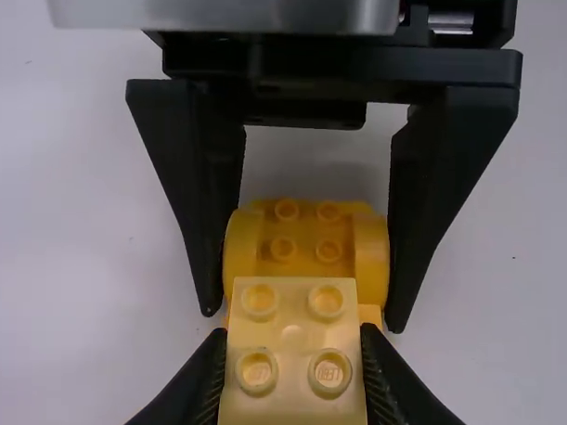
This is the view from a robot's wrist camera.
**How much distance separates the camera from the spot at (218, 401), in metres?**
0.078

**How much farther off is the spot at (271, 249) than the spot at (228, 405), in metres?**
0.035

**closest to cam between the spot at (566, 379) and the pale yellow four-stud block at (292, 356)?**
pale yellow four-stud block at (292, 356)

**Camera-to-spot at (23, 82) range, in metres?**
0.225

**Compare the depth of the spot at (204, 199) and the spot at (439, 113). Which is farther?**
spot at (204, 199)

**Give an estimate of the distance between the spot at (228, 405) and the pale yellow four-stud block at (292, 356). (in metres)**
0.019

